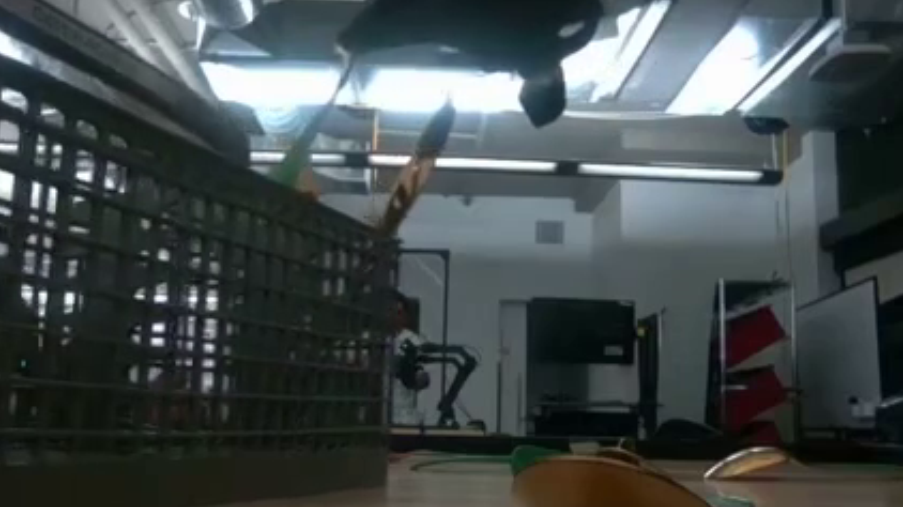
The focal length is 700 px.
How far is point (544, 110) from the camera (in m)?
0.391
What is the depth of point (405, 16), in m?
0.383
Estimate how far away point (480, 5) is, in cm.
29.8
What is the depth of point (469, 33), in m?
0.313
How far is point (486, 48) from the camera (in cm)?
31.6
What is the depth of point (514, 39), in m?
0.307
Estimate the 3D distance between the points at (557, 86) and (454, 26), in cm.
6.7
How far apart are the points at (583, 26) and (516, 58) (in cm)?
3.6
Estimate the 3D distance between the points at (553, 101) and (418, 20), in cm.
8.5
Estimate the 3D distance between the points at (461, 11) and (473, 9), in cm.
0.6
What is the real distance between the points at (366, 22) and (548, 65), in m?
0.120
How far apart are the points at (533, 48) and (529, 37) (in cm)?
0.6
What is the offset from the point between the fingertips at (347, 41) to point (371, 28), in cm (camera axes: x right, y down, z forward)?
1.5, 0.0, -1.6
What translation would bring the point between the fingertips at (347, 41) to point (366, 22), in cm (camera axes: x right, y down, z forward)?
1.3, -0.2, -1.9
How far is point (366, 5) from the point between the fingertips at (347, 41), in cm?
2.6
